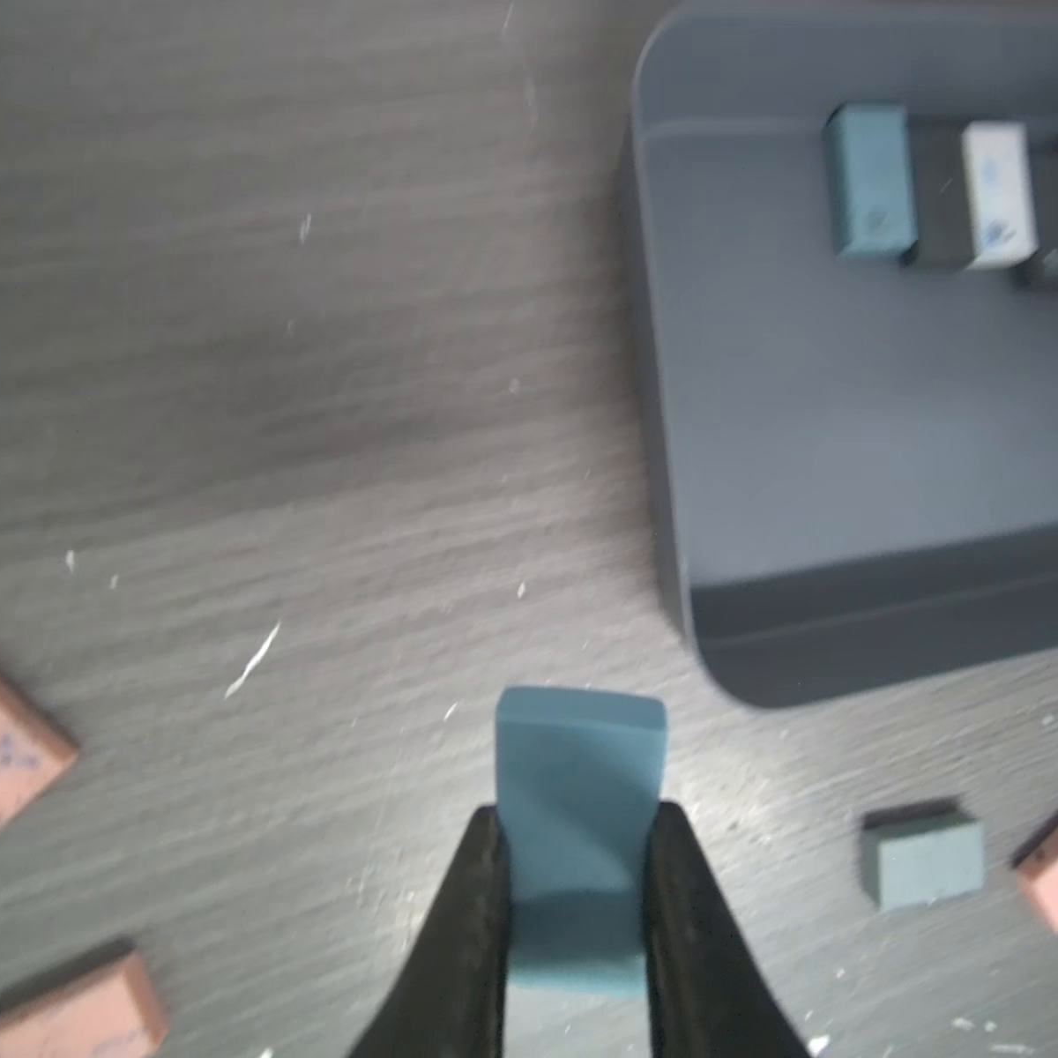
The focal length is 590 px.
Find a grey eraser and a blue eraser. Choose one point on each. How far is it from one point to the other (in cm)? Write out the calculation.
Grey eraser: at (924, 857), depth ≈ 21.8 cm
Blue eraser: at (865, 134), depth ≈ 20.9 cm
Offset across the image ≈ 24.6 cm
Depth offset = 21.8 − 20.9 = 0.9 cm
Distance = √(offset across the image² + depth offset²) = √(24.6² + 0.9²) = 24.6 cm
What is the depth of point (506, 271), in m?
0.194
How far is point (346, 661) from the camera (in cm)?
18.6
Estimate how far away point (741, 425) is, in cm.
20.9
